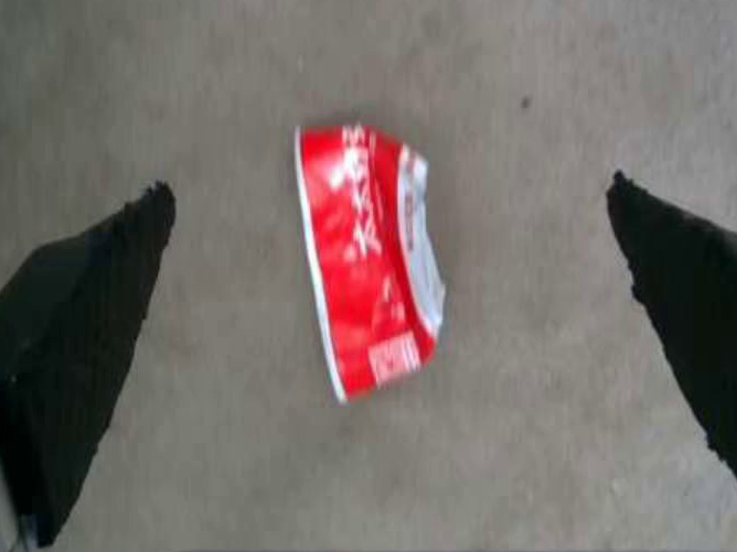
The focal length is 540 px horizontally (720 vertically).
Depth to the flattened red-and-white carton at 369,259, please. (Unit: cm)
42.9 cm
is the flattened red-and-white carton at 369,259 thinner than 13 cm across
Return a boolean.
true
